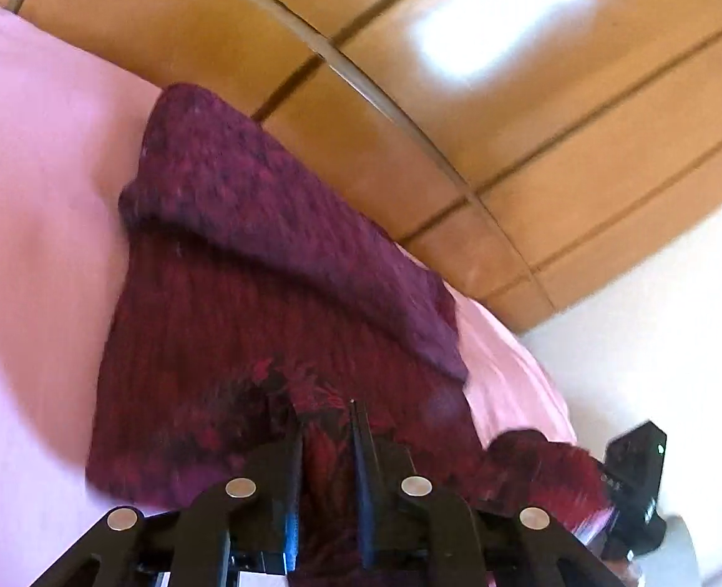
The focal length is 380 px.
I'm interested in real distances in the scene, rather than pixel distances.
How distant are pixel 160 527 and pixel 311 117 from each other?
1.672 feet

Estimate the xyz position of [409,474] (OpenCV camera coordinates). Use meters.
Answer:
(0.012, 0.043, 0.084)

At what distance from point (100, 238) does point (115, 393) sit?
0.341ft

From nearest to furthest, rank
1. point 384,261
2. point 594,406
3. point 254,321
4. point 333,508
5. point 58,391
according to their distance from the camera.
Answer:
point 333,508, point 58,391, point 254,321, point 384,261, point 594,406

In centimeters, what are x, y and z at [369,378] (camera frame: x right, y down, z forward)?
(0.7, 7.1, 31.5)

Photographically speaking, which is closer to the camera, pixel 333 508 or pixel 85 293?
pixel 333 508

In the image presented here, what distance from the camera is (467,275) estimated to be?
0.87m

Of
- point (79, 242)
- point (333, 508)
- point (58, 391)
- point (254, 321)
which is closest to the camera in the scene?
point (333, 508)

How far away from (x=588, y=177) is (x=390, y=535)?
0.81 meters

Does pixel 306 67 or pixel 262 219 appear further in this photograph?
pixel 306 67

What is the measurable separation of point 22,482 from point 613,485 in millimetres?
325

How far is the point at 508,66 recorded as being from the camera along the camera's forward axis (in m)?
0.45

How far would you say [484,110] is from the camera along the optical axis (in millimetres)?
514

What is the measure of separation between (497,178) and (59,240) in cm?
64.9

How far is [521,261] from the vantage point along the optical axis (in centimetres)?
87.3

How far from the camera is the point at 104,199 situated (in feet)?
0.70

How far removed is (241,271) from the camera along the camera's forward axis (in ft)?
0.88

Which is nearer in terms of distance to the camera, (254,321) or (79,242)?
(79,242)

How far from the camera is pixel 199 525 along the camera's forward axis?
0.06m

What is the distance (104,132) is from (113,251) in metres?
0.14

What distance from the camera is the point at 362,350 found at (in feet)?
1.08

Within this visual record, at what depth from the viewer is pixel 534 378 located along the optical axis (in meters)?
0.85

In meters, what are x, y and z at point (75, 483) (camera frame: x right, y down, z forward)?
(-0.122, 0.081, 0.117)
